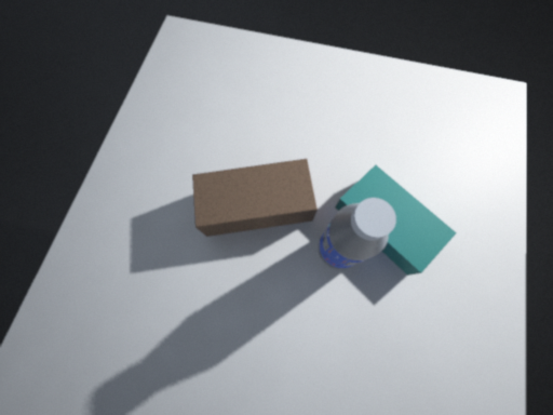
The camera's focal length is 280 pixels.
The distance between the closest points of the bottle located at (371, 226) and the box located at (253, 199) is 2 cm.
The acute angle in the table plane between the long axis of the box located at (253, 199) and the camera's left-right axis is 8 deg.
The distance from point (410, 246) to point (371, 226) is 13 cm.
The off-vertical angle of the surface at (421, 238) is 90 deg.
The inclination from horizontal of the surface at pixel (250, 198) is 0 deg.
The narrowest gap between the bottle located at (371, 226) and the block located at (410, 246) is 1 cm.
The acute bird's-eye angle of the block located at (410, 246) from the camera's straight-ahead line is 41 deg.
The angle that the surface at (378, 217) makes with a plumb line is 90 deg.
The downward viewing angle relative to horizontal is 72 deg.
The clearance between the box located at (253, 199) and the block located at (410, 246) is 3 cm.
